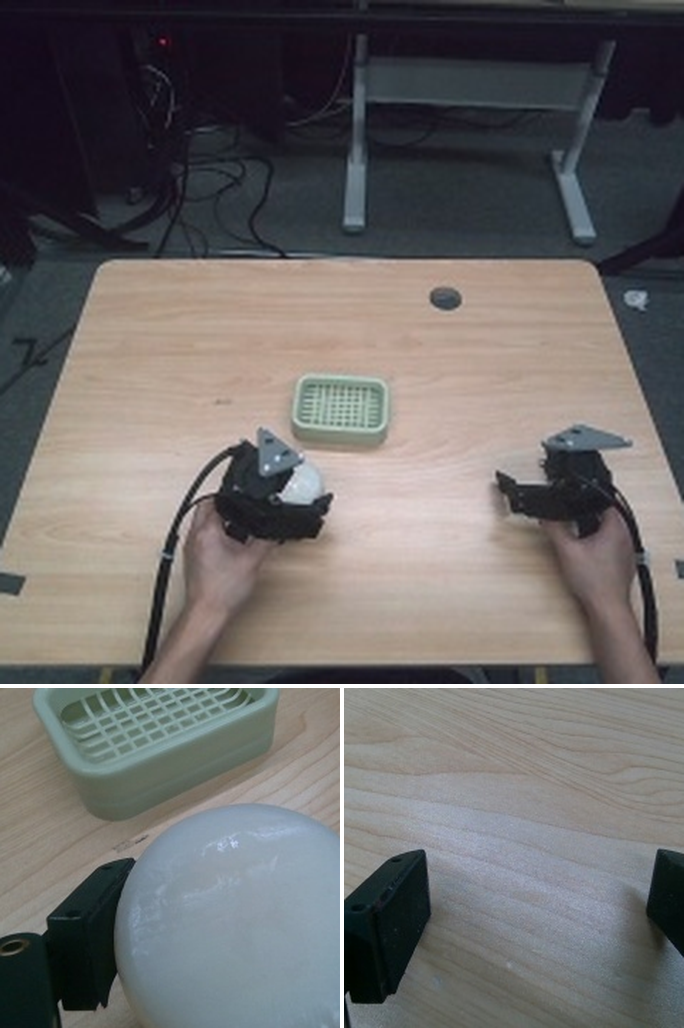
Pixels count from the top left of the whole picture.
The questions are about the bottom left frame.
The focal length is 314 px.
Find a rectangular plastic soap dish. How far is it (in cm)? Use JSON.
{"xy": [159, 743], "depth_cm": 14.9}
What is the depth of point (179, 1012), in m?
0.061
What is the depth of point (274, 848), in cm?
7.5
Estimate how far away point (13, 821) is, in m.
0.167
